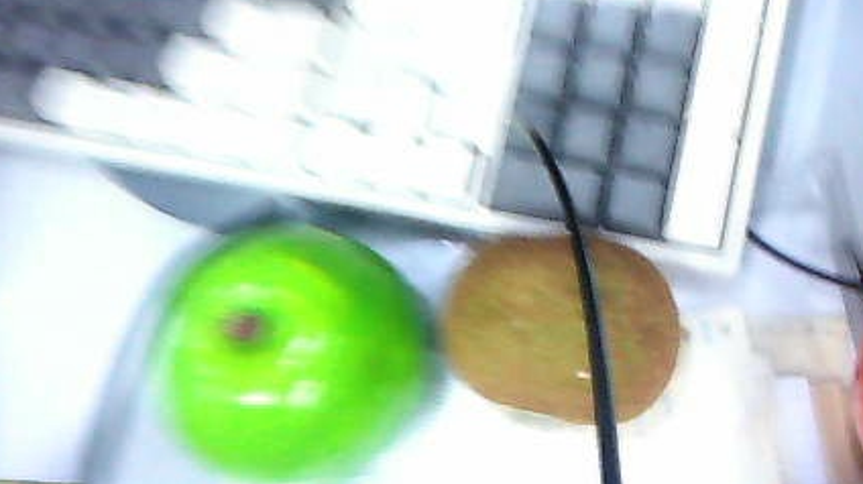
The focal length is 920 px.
[request] On a centred gripper, which side is a bumper pad against the green apple least needed, right or left?
[reply] right
[request] With pixel x increasing to the right, is the image centre's x minus the green apple's x-coordinate negative or positive?
[reply] positive
